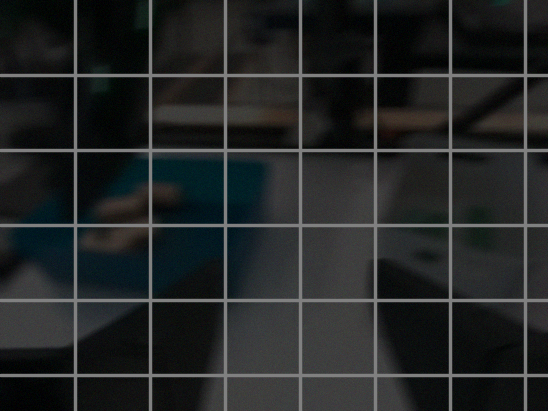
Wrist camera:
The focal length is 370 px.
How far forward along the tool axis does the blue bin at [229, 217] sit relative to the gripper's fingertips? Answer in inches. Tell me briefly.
14.1 in in the pointing direction.
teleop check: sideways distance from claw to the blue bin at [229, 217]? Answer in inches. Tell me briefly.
2.4 in left.
